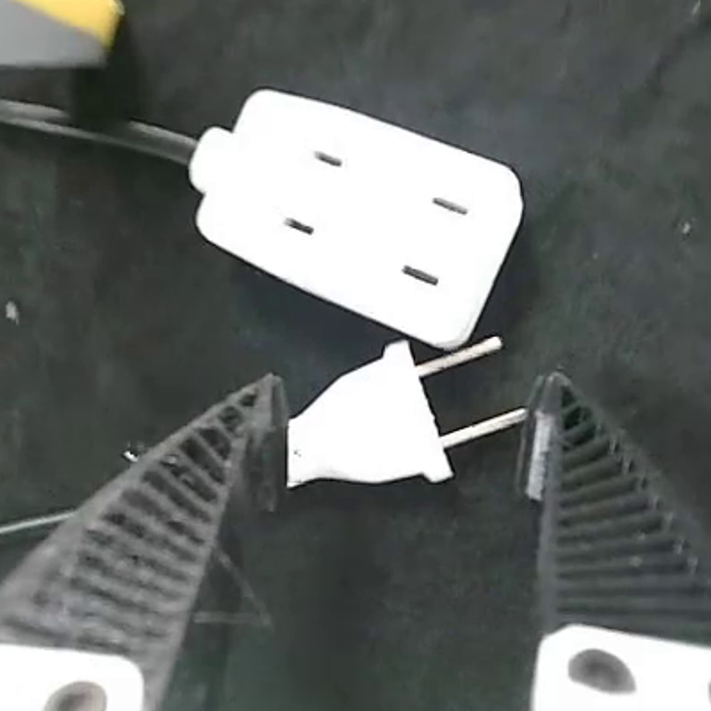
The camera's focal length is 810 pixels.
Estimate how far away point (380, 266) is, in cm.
12.9
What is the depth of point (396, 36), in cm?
15.3
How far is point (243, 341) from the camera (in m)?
0.152
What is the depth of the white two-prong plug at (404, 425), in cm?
13.9
